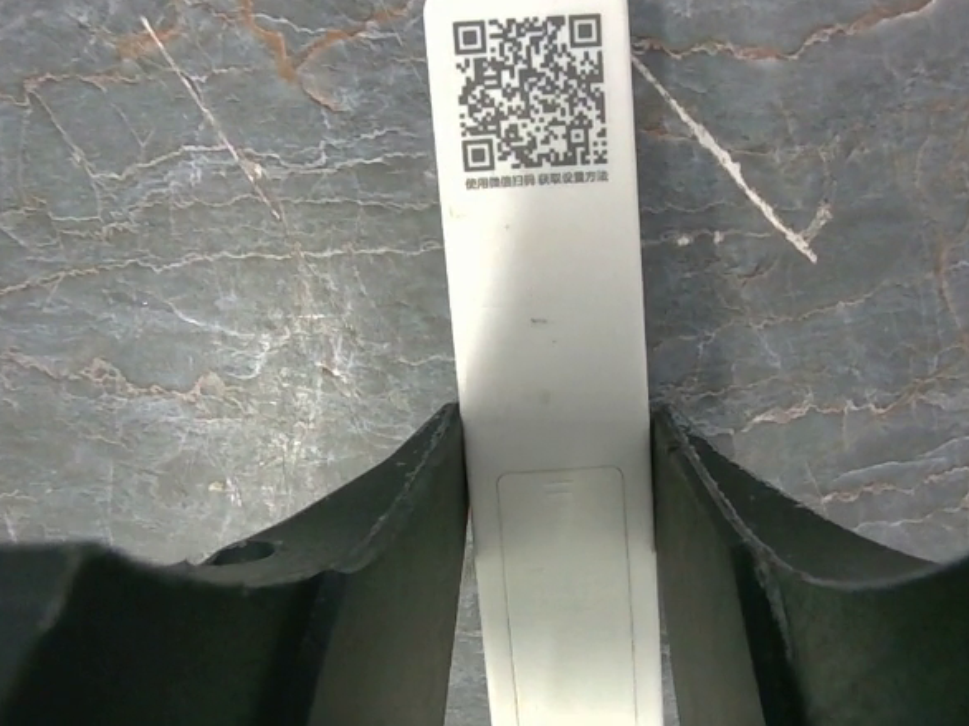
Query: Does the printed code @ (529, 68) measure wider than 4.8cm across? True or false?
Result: False
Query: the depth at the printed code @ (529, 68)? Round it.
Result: Around 12cm.
